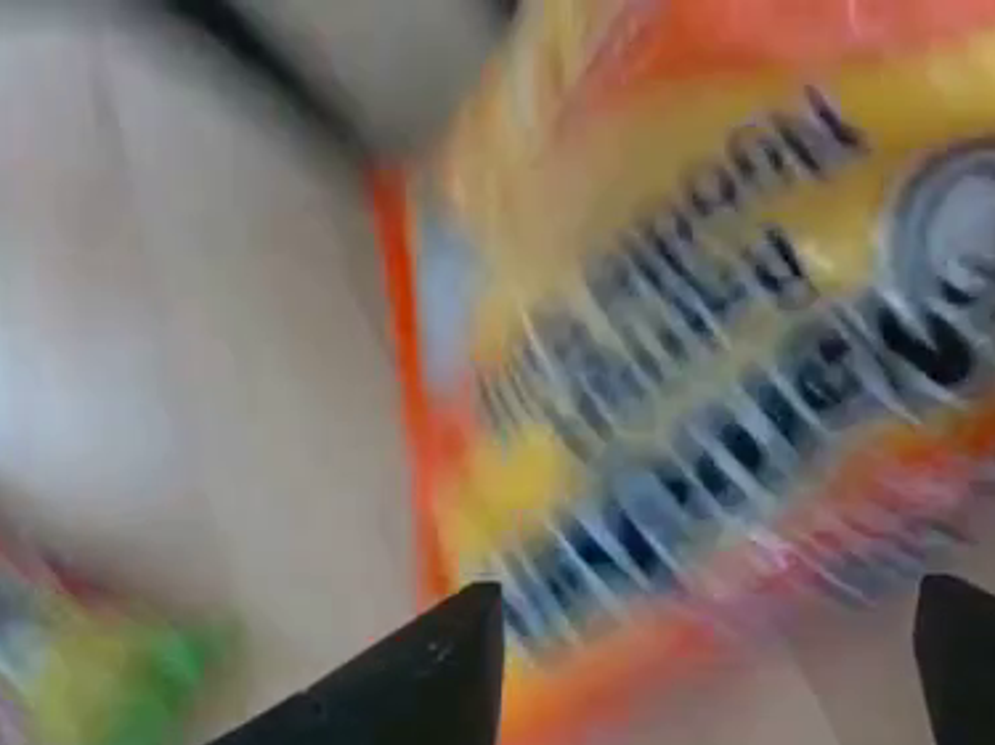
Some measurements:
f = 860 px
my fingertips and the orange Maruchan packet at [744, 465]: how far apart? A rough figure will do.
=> 2 centimeters
